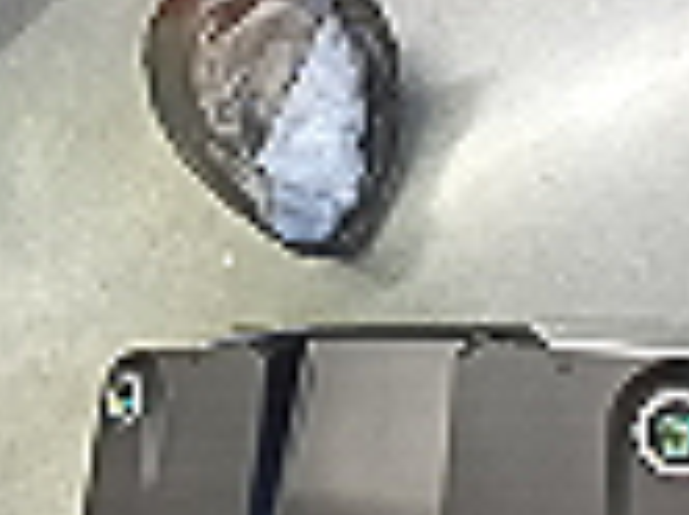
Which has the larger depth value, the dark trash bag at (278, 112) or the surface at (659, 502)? The dark trash bag at (278, 112) is the more distant one.
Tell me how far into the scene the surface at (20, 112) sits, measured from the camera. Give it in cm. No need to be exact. About 144 cm.
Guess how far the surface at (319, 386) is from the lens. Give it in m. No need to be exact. Close to 0.70 m.
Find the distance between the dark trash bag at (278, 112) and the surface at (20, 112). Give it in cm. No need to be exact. Looks like 80 cm.
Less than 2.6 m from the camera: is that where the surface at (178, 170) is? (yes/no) yes
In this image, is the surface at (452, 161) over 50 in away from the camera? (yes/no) no
